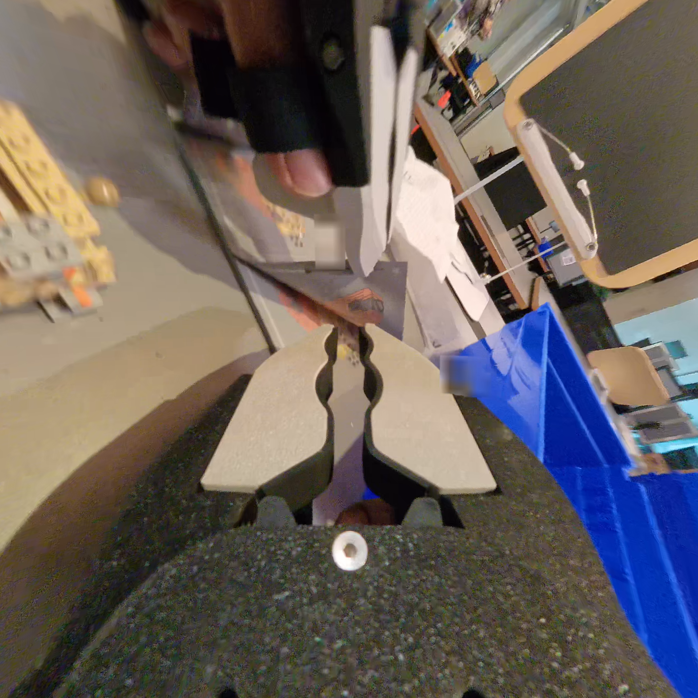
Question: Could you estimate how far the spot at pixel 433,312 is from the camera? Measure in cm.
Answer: 30.4 cm or so.

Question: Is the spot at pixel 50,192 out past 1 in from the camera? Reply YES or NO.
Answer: YES

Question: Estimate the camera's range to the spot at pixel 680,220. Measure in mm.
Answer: About 377 mm.

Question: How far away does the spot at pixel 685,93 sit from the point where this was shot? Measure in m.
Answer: 0.356 m or so.

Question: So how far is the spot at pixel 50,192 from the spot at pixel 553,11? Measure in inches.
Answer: About 300.8 in.

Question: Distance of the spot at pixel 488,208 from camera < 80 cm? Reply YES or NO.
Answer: NO

